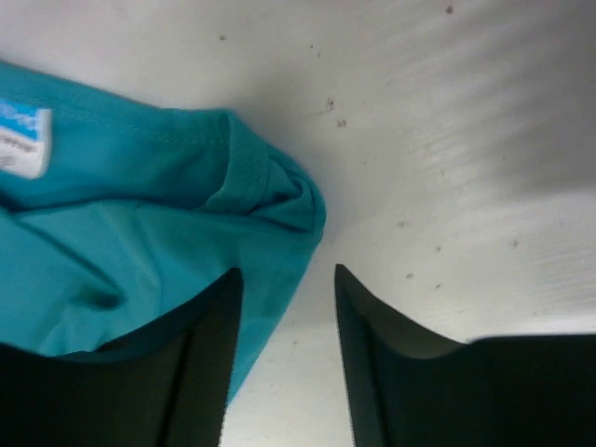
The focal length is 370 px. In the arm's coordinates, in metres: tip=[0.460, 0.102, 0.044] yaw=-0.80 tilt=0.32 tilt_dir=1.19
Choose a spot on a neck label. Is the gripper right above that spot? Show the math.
Neck label: at (20, 138)
Spot straight below the gripper: (290, 260)
Offset right in the picture ≈ -0.103 m
Offset up in the picture ≈ 0.052 m
Picture right, in the arm's axes = (cos(yaw), sin(yaw)) = (cos(-0.80), sin(-0.80)) = (0.697, -0.717)
Picture up, in the arm's axes = (-sin(yaw), cos(yaw)) = (0.717, 0.697)
Move = offset right * picture right + offset up * picture up = -0.103 * (0.697, -0.717) + 0.052 * (0.717, 0.697) = (-0.035, 0.110) m
Target = tip + move = (0.460, 0.102) + (-0.035, 0.110) = (0.425, 0.212) m
Length of the move = sqrt((-0.035)^2 + 0.110^2) = 0.115 m
Lined up (within 0.02 m)? 0.115 >= 0.02, so no
